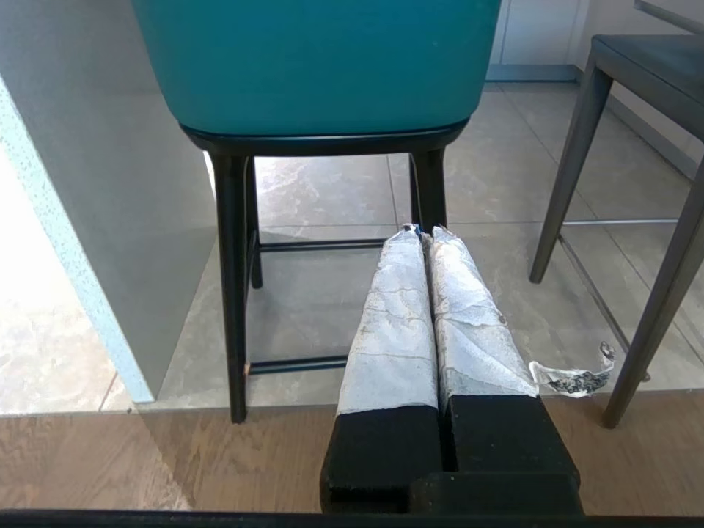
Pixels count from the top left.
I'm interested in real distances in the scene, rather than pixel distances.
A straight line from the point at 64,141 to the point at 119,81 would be 21.0 cm long.
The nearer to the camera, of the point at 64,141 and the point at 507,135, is the point at 64,141.
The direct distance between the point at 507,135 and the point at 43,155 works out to 167.8 cm.
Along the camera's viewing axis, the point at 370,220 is 142.8 cm out.
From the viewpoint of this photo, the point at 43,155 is 63.2 cm away.
